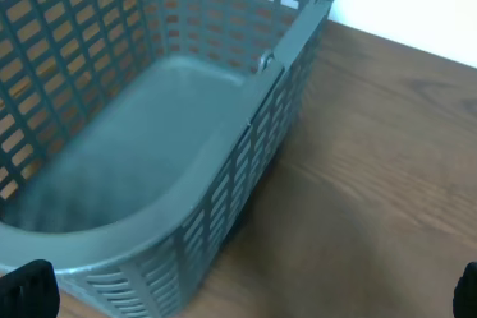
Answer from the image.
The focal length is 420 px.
The basket at pixel [15, 28] lies to the gripper's left.
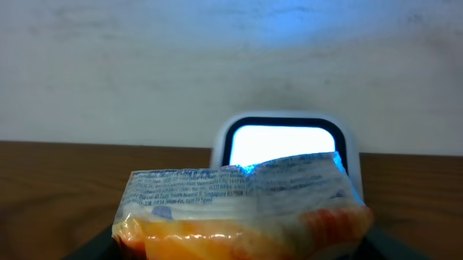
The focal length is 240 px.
The packet lies to the gripper's right.
